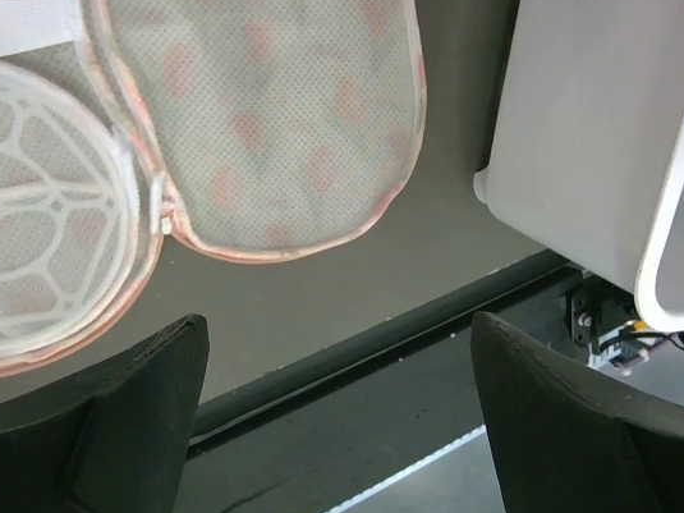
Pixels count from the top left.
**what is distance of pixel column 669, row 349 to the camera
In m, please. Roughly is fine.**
0.60 metres

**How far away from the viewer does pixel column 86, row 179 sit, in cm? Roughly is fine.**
25 centimetres

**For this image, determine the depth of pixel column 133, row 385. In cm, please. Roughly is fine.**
10 centimetres

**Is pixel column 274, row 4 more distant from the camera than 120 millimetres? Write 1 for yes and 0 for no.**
1

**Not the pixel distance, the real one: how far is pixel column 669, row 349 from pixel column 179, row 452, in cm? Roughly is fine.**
64 centimetres

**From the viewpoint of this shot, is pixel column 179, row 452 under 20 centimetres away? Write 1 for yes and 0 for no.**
1

